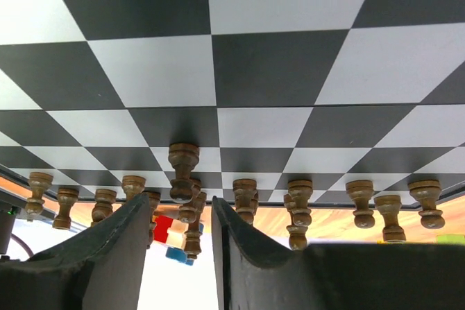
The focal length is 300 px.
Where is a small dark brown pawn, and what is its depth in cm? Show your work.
Pixel: (425, 190)
Edges: (424, 181), (429, 228)
Apparent span = sqrt((429 - 424)^2 + (228 - 181)^2) = 47 px
Real span ≈ 2.8 cm
Depth = focal length * real span / apparent span = 300 * 2.8 / 47 = 17.9 cm
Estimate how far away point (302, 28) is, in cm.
7.6
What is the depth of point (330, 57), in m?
0.086
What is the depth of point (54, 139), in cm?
15.0
